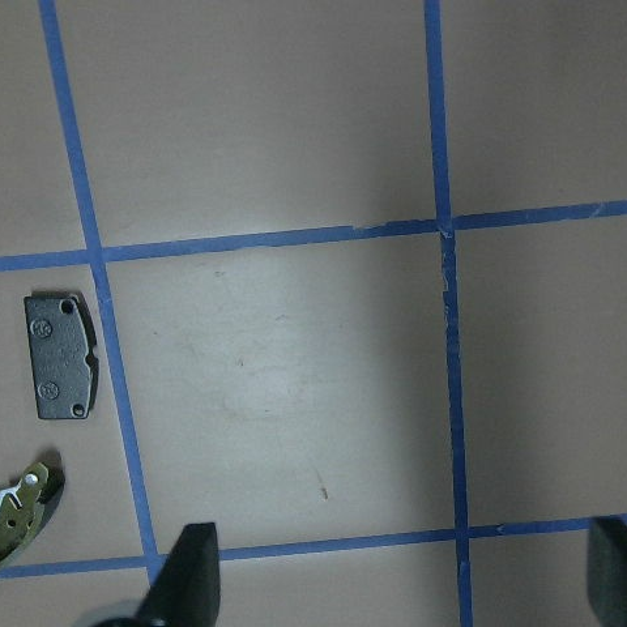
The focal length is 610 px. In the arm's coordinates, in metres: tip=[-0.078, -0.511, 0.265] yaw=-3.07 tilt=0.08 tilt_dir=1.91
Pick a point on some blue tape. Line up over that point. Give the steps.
Blue tape: at (118, 392)
Going straight down, the gripper lands at: (363, 323)
Gap right in the picture ≈ -0.179 m
Gap up in the picture ≈ -0.046 m
Picture right, in the arm's axes = (cos(yaw), sin(yaw)) = (cos(-3.07), sin(-3.07)) = (-0.997, -0.072)
Picture up, in the arm's axes = (-sin(yaw), cos(yaw)) = (0.072, -0.997)
Move = gap right × picture right + gap up × picture up = -0.179 × (-0.997, -0.072) + (-0.046) × (0.072, -0.997) = (0.175, 0.059) m
Goal = tip + move = (-0.078, -0.511) + (0.175, 0.059) = (0.097, -0.452) m
Distance to move = √(0.175² + 0.059²) = 0.185 m
Lined up before moving (within 0.02 m)? 0.185 ≥ 0.02, so no
